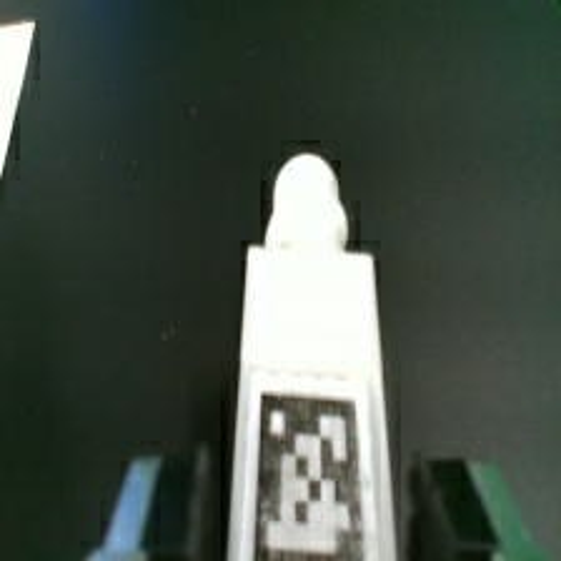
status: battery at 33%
[request] Which one is farther, camera-wise: the point at pixel column 311, row 376 or pixel column 146, row 459? Answer in a sentence.
[reply] Of the point at pixel column 311, row 376 and pixel column 146, row 459, the camera is farther from pixel column 146, row 459.
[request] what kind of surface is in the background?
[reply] a plain, dark, nearly black surface
[request] Determine whether the black counter at pixel column 126, row 276 is positioned at a distance of less than 12 in from the camera. (Y/N)
[reply] Y.
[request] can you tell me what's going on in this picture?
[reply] a long white piece with a rounded tip and a black and white square-patterned marker points up the middle of the view, over a plain dark surface. blurry gripper fingers, one with blue and one with green, show at the bottom on either side. there's also a bright white edge of something at the upper left.
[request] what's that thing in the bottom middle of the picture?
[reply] it's a white piece with a rounded tip and a black and white pixel-style marker on it.
[request] Distance of pixel column 532, row 68 from camera < 5 in? (Y/N)
[reply] N.
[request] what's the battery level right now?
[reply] 33%
